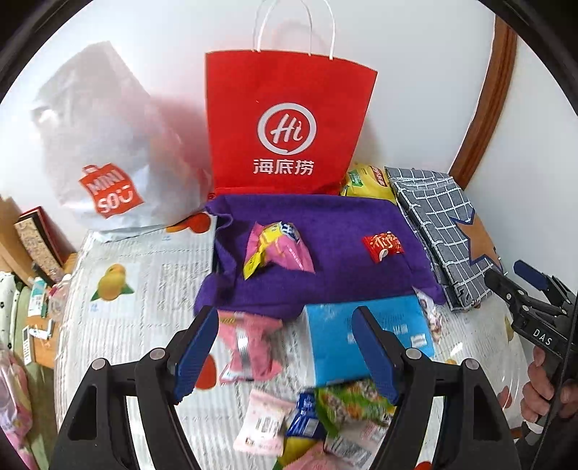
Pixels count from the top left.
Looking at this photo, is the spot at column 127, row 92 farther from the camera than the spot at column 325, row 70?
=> No
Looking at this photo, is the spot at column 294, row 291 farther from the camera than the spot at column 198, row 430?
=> Yes
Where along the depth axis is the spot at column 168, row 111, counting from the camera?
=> 304 millimetres
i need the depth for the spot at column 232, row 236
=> 338 millimetres
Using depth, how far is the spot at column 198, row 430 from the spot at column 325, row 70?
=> 457 millimetres
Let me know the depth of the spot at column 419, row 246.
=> 331 millimetres
